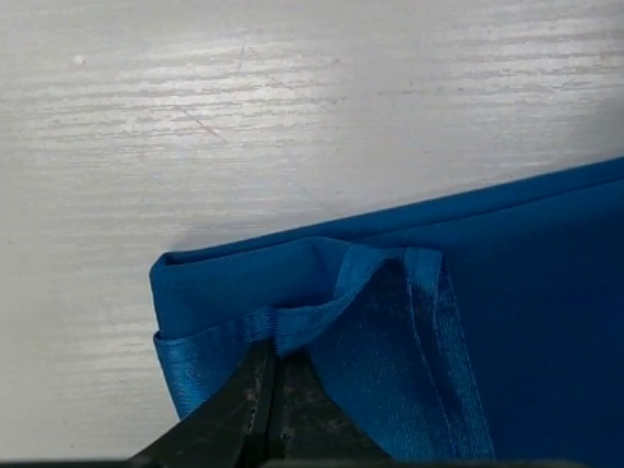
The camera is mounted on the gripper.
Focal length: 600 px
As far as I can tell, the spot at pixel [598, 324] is 14 cm from the camera.
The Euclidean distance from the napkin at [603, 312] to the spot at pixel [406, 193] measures 6 cm.
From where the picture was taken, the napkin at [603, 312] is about 14 cm away.
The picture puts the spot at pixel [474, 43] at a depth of 14 cm.
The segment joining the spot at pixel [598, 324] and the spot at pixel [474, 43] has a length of 7 cm.
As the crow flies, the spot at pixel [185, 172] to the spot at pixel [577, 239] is 10 cm.
